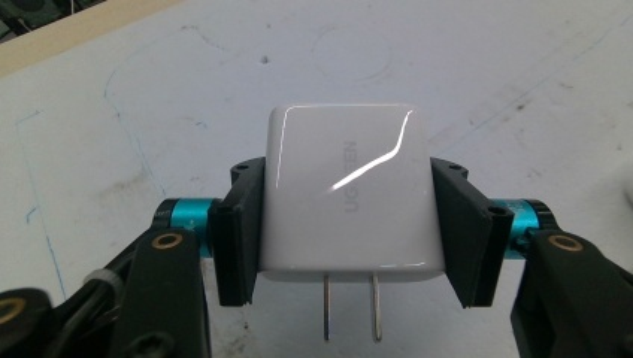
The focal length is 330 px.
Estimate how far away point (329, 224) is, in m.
0.075
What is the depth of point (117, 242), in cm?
15.6
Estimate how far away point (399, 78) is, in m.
0.196
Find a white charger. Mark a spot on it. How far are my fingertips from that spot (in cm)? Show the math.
Where the fingertips would meet: at (345, 184), depth ≈ 11.2 cm
White charger: at (350, 225), depth ≈ 7.5 cm
Ahead = object depth - fingertip depth = 7.5 - 11.2 = -3.7 cm
Right of the fingertips ≈ -0.2 cm
Down from the fingertips ≈ 0.9 cm
Distance = √(ahead² + right² + down²) = √((-3.7)² + (-0.2)² + 0.9²) = 3.8 cm
